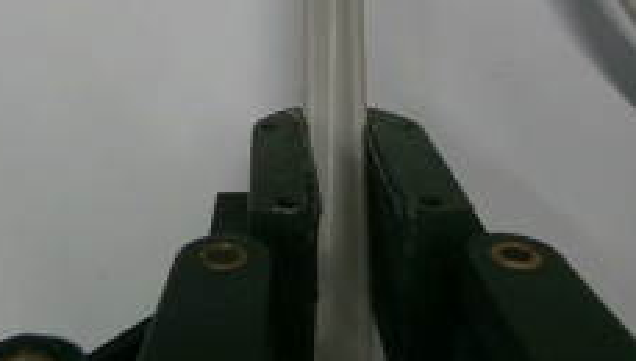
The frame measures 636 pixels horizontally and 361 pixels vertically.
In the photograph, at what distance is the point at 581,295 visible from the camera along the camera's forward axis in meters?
0.07

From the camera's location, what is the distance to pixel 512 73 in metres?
0.10

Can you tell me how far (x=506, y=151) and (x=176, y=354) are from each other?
63 mm

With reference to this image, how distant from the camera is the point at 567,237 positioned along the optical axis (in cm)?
9.5

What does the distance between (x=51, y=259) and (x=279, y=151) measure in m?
0.05

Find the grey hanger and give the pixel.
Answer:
(331, 1)

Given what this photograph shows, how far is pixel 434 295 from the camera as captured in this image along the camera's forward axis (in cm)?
7.7

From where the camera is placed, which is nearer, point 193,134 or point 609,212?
point 609,212

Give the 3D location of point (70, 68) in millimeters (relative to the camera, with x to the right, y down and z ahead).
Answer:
(-52, -24, 122)

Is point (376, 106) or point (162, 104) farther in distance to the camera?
point (162, 104)

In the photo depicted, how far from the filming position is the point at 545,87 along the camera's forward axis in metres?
0.10

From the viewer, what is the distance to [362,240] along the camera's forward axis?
9.0cm

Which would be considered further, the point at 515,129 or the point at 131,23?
the point at 131,23

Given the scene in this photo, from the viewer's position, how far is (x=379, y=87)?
0.334 ft

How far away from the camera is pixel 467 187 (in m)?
0.10

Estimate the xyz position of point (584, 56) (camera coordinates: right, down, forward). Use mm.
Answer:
(45, -21, 104)

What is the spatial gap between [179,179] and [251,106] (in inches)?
0.78

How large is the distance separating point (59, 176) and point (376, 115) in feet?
0.21
